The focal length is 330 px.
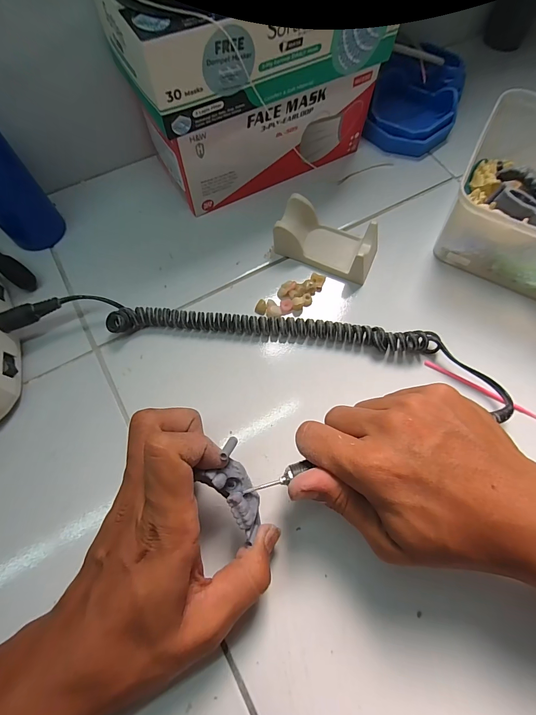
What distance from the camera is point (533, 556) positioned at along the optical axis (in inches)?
6.45

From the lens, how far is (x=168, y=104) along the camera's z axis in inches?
9.10

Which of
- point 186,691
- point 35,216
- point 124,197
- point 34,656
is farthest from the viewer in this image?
point 124,197

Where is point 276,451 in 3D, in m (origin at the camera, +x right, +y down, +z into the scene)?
(0.007, 0.071, 0.253)

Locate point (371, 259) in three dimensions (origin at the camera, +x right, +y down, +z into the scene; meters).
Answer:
(0.096, -0.092, 0.312)

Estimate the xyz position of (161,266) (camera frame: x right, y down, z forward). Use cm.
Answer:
(-10.0, -8.6, 31.5)

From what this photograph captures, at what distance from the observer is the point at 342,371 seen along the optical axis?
274 millimetres

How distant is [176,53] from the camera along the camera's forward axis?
0.209 m

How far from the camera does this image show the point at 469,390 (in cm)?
26.7

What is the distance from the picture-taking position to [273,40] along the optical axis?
0.754 feet

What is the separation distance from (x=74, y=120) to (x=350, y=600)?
0.613m

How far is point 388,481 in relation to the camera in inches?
6.85

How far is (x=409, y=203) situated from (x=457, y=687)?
38.4cm

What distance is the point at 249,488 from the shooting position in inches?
8.38

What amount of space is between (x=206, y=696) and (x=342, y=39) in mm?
457

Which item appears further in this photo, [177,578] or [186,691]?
[186,691]

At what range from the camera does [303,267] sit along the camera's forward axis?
316 millimetres

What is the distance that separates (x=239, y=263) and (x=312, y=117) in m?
0.146

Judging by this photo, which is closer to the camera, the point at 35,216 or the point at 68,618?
the point at 68,618

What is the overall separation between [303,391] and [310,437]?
0.066 meters

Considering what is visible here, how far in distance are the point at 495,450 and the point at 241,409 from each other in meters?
0.169

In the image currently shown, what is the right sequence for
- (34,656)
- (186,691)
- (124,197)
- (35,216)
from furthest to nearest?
1. (124,197)
2. (35,216)
3. (186,691)
4. (34,656)

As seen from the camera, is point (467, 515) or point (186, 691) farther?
point (186, 691)
